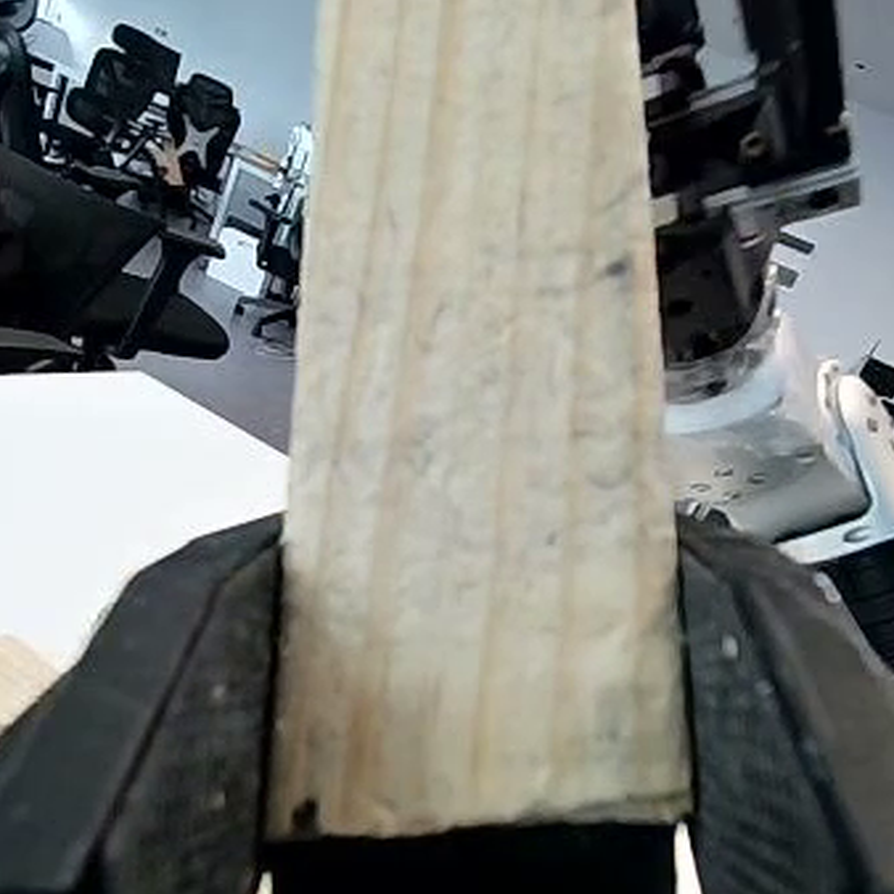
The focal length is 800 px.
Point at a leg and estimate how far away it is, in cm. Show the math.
Location: (477, 345)
Opposite edges: (302, 298), (657, 298)
Size in pixels = 657 - 302 = 355 px
True size ≈ 3.9 cm
Depth = focal length * true size / size in pixels = 800 * 3.9 / 355 = 8.8 cm
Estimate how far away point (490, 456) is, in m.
0.08
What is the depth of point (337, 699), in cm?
7.8
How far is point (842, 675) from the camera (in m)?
0.06
